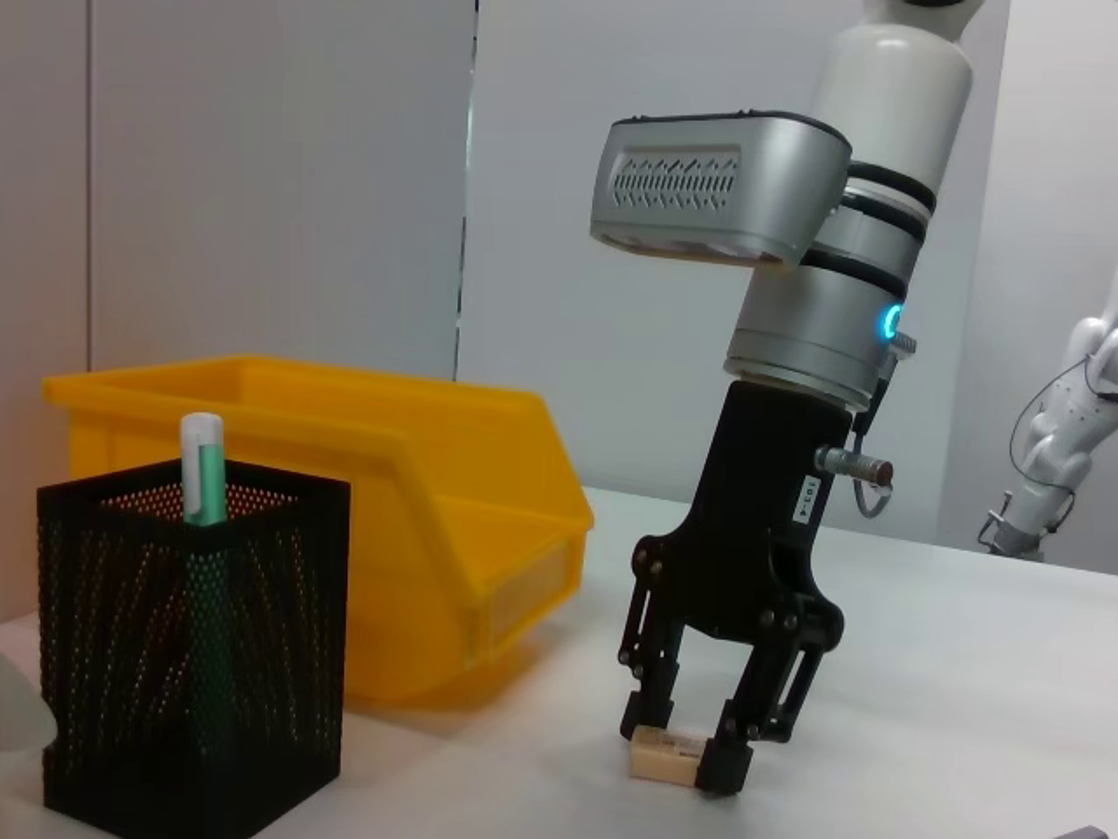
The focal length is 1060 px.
How wide should I open the fingers to get around the eraser near (x=669, y=755)?
A) 51 mm
B) 27 mm
B

I need to know which of the pen holder near (x=191, y=647) and the eraser near (x=669, y=755) is farther from the camera.
A) the pen holder
B) the eraser
B

